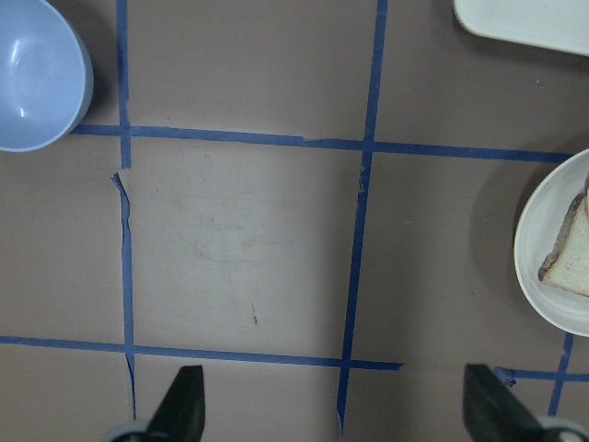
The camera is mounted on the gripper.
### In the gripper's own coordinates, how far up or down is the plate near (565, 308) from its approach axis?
down by 6.4 centimetres

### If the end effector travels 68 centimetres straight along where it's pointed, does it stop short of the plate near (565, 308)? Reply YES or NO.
NO

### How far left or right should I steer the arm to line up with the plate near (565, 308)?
right by 26.4 centimetres

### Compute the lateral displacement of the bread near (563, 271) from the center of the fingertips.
right by 24.9 centimetres

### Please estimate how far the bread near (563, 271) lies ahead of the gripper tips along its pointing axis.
26.3 centimetres

